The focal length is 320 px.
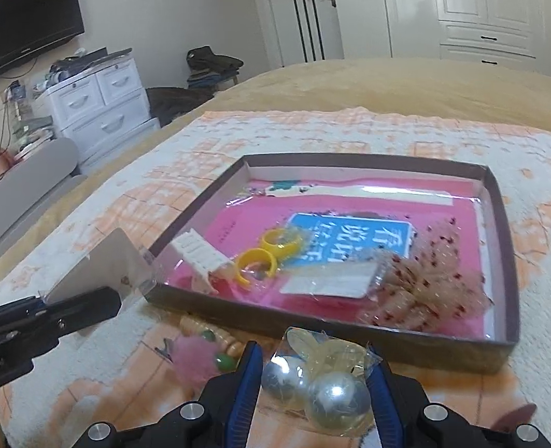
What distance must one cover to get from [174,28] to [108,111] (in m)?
1.13

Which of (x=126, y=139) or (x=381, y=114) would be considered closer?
(x=381, y=114)

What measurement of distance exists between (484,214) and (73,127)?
158.1cm

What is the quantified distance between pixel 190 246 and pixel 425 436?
0.24 metres

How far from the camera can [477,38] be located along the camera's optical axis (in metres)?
1.76

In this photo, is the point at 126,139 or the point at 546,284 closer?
the point at 546,284

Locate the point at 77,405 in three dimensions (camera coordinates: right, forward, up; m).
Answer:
(-0.169, 0.192, -0.137)

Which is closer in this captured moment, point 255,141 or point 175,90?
point 255,141

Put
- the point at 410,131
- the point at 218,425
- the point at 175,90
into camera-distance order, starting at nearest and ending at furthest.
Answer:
the point at 218,425
the point at 410,131
the point at 175,90

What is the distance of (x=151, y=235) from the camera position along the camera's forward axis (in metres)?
0.38

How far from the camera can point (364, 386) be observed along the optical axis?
3.61 inches

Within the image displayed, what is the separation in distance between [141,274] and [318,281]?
0.12 metres

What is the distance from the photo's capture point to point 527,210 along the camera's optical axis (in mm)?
258

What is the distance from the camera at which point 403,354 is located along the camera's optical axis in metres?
0.17

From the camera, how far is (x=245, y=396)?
0.277 feet

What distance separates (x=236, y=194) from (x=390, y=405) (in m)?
0.35

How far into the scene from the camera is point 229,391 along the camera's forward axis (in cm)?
8.3

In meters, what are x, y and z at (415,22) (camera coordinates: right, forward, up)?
(1.007, 1.947, 1.634)

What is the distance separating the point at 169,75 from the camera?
2.10 m

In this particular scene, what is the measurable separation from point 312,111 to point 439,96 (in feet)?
1.09

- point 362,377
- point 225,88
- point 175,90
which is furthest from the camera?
point 225,88

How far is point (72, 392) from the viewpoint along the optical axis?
0.20 meters

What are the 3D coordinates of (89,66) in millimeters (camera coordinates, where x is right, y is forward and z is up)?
(-923, 1229, 801)
